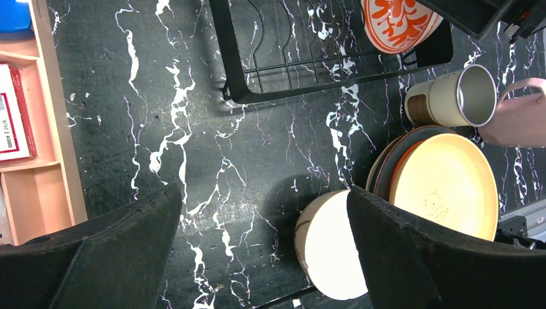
(1) Is your hand currently to the right of the yellow plate at 444,187?
Solution: No
(2) From the cup, is the gripper toward the left or right edge of the image?
Solution: left
(3) To head to the yellow plate at 444,187, should the cup move down or up in the image?
Solution: down
(4) Would moving the gripper ahead by 40 cm leave its fingertips short of the cup?
Solution: No
